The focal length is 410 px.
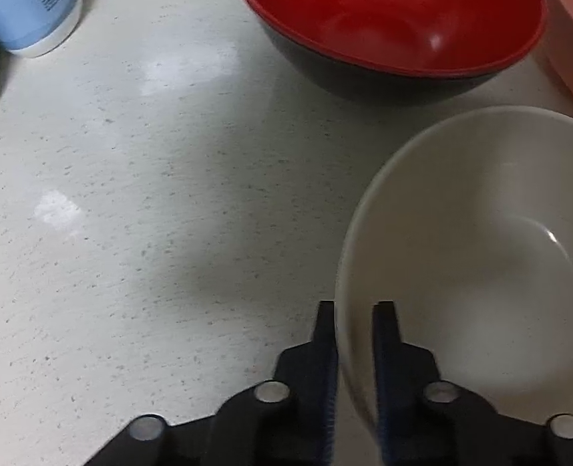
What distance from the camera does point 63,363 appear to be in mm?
143

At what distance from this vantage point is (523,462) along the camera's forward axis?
2.30 inches

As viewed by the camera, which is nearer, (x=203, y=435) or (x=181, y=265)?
(x=203, y=435)

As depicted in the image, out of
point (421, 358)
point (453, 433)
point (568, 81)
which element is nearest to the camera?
point (453, 433)

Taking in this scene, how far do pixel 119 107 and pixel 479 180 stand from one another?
15.7cm

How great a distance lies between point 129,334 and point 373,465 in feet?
0.331

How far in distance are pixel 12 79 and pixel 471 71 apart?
0.760 feet

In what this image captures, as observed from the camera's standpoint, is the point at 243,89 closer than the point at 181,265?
No

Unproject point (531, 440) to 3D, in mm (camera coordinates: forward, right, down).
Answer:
(60, 44, 41)

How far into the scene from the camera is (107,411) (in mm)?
137

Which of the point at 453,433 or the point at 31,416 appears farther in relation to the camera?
the point at 31,416

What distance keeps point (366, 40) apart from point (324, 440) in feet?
0.511

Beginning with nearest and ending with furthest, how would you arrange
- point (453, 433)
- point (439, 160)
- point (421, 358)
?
point (453, 433)
point (421, 358)
point (439, 160)

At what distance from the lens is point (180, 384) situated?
0.139 metres

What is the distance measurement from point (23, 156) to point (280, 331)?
0.149m

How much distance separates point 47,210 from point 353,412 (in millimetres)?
151

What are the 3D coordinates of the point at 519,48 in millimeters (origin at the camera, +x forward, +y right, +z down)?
(105, 72, -59)

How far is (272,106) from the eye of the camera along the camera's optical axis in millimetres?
170

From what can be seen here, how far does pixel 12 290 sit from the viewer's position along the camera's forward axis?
15.2cm

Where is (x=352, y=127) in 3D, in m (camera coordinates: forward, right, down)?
(0.165, 0.027, -0.044)

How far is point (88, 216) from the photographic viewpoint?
0.159 m

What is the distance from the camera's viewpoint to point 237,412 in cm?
7.3

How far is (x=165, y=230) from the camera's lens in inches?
6.14
